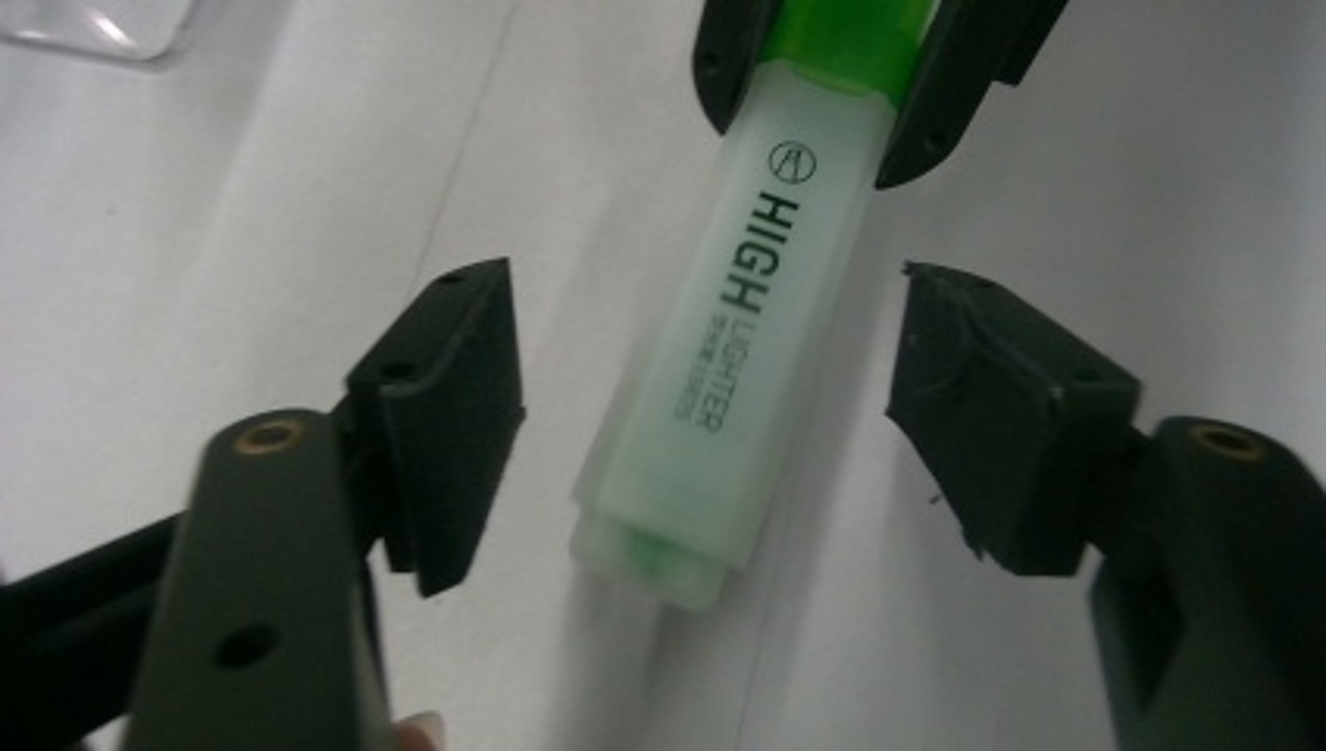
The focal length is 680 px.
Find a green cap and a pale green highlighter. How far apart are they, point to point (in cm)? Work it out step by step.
Green cap: pixel (849, 39), depth ≈ 10.5 cm
Pale green highlighter: pixel (680, 477), depth ≈ 9.0 cm
Difference across the image ≈ 7.1 cm
Depth difference = 10.5 − 9.0 = 1.5 cm
Total distance = √(difference across the image² + depth difference²) = √(7.1² + 1.5²) = 7.3 cm
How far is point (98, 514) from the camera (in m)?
0.147
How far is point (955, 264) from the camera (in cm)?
14.4
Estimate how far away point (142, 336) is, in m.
0.155
